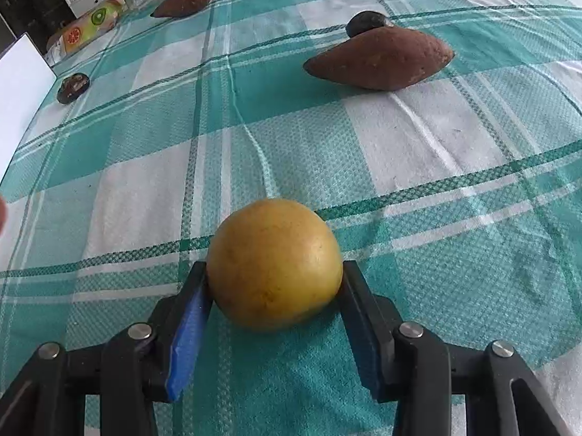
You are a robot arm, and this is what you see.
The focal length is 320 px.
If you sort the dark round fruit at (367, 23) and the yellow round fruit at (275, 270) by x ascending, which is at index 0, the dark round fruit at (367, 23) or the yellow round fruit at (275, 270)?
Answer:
The yellow round fruit.
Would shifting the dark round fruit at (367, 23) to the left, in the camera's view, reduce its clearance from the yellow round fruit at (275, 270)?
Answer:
Yes.
